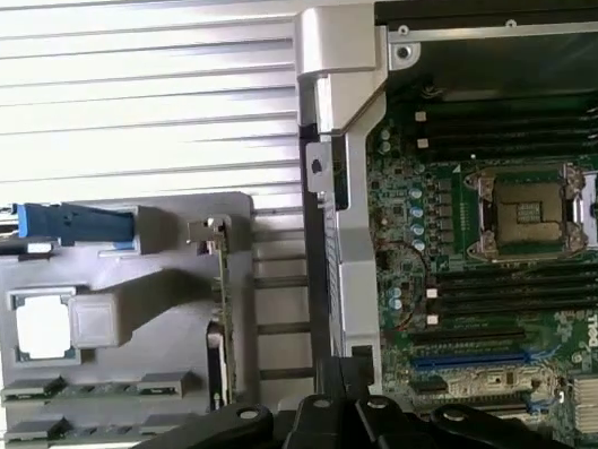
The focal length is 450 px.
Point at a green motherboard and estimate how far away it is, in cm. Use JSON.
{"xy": [519, 209], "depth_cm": 35.3}
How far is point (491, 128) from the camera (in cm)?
35.2
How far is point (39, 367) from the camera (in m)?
0.370
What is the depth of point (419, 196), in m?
0.349
